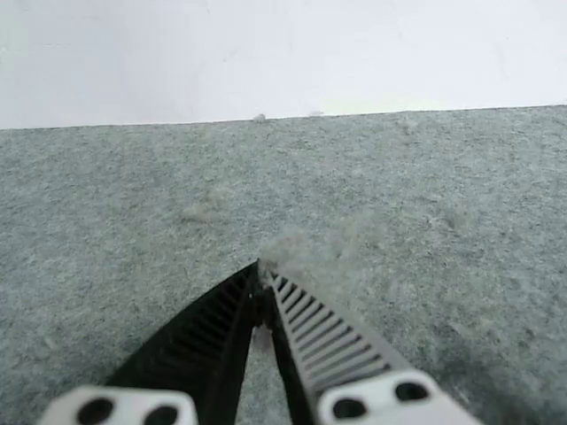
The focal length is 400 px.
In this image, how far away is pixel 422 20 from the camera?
38.5 centimetres

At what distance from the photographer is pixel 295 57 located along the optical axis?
40.2 cm

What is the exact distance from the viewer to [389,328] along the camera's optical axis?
0.751 feet

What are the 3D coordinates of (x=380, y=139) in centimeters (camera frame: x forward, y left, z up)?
(39.3, -9.6, 7.3)

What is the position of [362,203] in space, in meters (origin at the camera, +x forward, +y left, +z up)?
(0.317, -0.064, 0.009)

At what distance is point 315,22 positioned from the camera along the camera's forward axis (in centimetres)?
38.4

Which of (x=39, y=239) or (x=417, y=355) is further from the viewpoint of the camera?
(x=39, y=239)

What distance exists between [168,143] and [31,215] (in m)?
0.137

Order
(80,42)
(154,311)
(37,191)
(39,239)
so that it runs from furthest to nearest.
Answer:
1. (80,42)
2. (37,191)
3. (39,239)
4. (154,311)

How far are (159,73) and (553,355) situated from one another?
0.398 metres

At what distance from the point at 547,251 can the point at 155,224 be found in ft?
0.914

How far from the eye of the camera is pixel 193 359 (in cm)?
9.0

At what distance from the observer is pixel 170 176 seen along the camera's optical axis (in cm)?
35.3

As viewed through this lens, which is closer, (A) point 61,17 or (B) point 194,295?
(B) point 194,295

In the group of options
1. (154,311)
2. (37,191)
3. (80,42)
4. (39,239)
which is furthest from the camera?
(80,42)

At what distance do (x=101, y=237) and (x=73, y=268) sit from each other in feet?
0.102

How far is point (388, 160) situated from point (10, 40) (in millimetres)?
379

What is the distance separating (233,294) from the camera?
124 millimetres

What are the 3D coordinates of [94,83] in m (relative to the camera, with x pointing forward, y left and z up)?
(0.412, 0.193, 0.134)

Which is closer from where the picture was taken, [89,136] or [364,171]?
[364,171]

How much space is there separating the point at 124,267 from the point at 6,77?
0.925 feet

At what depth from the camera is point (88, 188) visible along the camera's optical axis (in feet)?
1.122

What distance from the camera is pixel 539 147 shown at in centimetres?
37.6
